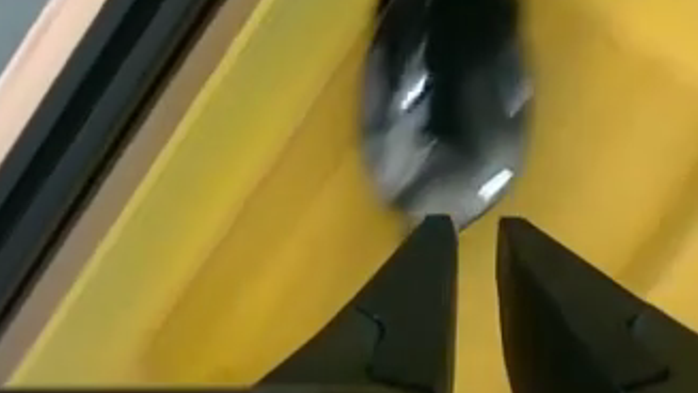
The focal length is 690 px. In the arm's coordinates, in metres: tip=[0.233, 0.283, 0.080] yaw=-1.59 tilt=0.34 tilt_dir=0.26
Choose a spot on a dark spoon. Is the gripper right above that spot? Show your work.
Dark spoon: at (451, 97)
Where the gripper would land: (480, 190)
Gap right in the image: about -0.007 m
Gap up in the image: about 0.024 m
Image right, in the arm's axes = (cos(yaw), sin(yaw)) = (cos(-1.59), sin(-1.59)) = (-0.019, -1.000)
Image up, in the arm's axes = (-sin(yaw), cos(yaw)) = (1.000, -0.019)
Move = gap right * image right + gap up * image up = -0.007 * (-0.019, -1.000) + 0.024 * (1.000, -0.019) = (0.024, 0.007) m
New position = tip + move = (0.233, 0.283) + (0.024, 0.007) = (0.257, 0.290) m
Length of the move = sqrt(0.024^2 + 0.007^2) = 0.025 m
Lined up (within 0.02 m)? 0.025 >= 0.02, so no
